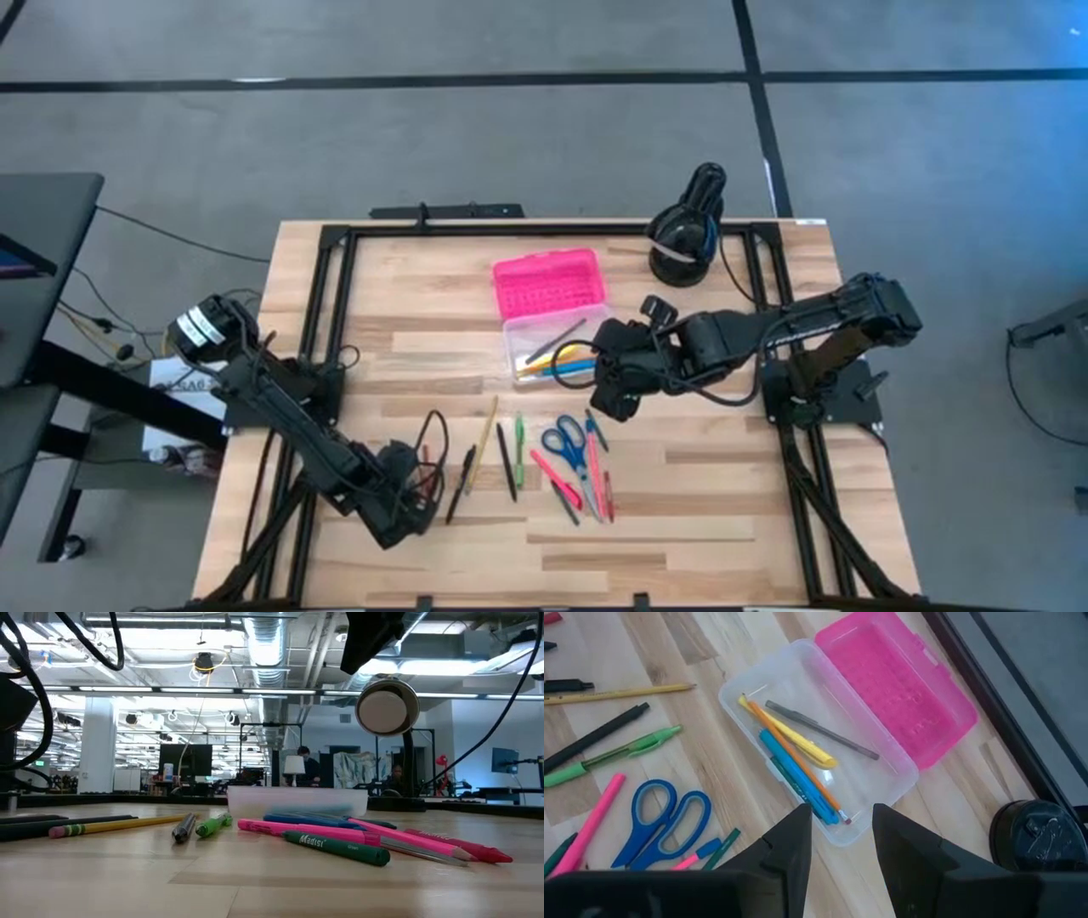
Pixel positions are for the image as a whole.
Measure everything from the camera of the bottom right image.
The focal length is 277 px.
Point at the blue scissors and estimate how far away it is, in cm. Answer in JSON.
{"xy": [663, 820], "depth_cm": 27.2}
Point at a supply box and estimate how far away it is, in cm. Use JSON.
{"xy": [859, 786], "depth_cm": 33.3}
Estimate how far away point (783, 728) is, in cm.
31.8
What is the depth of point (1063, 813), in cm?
36.0
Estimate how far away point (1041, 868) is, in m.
0.337
